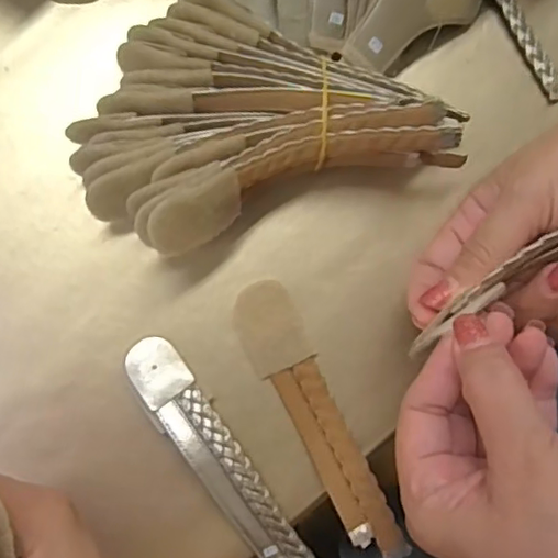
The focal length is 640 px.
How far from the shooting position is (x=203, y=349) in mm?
338

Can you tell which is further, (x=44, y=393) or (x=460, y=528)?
(x=44, y=393)

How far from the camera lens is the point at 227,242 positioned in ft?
1.119

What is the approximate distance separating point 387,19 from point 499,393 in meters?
0.199

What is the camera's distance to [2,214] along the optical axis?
1.078 feet

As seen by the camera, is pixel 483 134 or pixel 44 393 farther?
pixel 483 134

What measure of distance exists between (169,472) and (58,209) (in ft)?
0.488

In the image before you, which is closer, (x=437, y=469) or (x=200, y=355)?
(x=437, y=469)

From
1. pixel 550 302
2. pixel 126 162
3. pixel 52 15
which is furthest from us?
pixel 52 15

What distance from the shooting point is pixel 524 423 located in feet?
0.704

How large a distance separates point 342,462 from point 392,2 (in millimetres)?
235

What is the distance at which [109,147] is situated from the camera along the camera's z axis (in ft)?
1.003

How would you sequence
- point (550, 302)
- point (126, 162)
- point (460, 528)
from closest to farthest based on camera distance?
point (460, 528), point (550, 302), point (126, 162)

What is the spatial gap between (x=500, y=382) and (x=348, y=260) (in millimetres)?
143

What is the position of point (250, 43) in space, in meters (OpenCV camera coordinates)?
(-0.014, -0.115, 0.312)

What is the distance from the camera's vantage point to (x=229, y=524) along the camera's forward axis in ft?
1.087

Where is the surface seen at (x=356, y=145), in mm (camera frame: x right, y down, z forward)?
(37, -64, 306)

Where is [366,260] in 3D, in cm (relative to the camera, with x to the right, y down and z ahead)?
(4.8, -1.0, 35.3)

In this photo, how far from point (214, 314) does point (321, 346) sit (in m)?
0.061

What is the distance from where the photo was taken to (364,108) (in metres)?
0.300

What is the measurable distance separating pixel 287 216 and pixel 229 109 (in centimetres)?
6.7

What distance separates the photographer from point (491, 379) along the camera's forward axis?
22.4 cm

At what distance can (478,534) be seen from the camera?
0.218m
